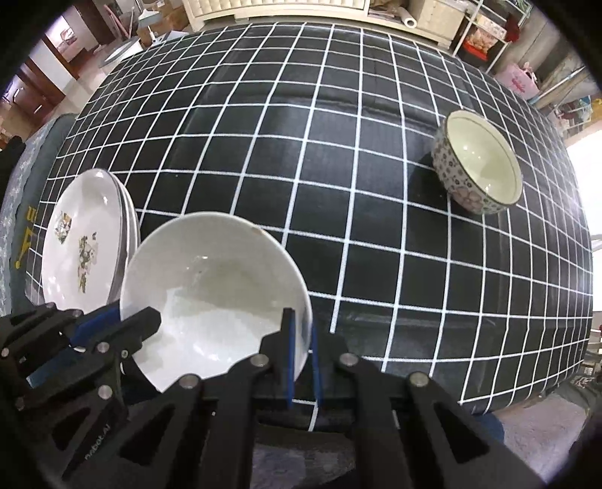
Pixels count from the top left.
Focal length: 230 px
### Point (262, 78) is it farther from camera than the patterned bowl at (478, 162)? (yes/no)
Yes.

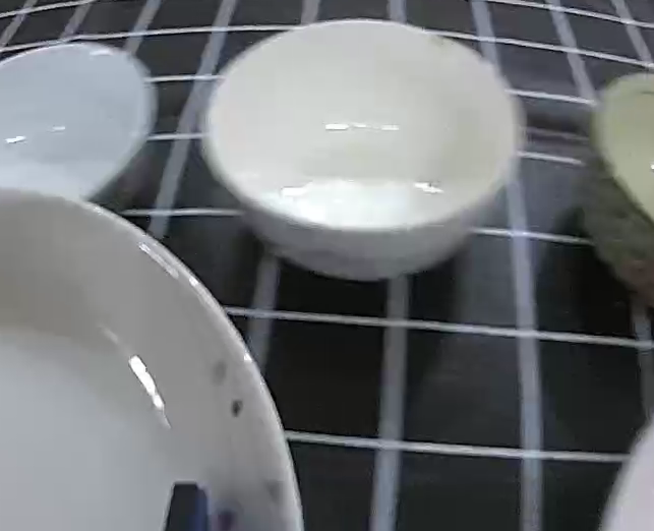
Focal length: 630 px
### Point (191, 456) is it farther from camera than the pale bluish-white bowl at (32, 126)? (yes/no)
No.

